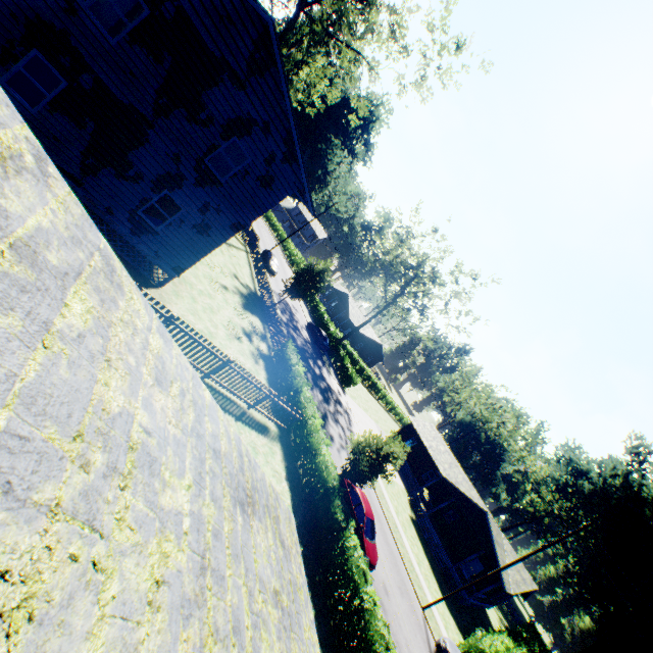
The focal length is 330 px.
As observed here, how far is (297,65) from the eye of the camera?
4309cm

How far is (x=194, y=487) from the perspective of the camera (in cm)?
245

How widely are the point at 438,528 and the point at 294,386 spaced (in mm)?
29173

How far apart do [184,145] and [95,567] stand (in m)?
14.4

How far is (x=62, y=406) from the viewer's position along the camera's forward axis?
1.45 meters

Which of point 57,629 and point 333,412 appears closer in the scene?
point 57,629

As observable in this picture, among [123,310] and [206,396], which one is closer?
[123,310]

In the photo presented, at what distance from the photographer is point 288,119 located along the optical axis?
12930 millimetres

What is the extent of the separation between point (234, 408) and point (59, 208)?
566 inches

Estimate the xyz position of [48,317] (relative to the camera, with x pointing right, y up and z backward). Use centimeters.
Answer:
(-132, 4, -155)

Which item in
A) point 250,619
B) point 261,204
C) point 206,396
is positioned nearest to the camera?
point 250,619

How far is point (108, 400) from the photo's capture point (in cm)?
179

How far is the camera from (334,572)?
13328 mm

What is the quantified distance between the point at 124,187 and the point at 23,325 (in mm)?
14208

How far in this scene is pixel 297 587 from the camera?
450 centimetres

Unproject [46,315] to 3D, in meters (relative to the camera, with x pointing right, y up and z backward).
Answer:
(-1.32, 0.05, -1.54)

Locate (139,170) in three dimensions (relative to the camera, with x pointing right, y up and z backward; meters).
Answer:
(-7.20, 5.99, -12.56)

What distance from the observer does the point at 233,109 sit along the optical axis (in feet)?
40.2

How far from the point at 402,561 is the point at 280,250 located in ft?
177

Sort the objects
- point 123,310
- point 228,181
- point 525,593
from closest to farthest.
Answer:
point 123,310
point 228,181
point 525,593

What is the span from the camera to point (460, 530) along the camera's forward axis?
37.2 meters

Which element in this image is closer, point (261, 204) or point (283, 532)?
point (283, 532)

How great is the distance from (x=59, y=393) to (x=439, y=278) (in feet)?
140
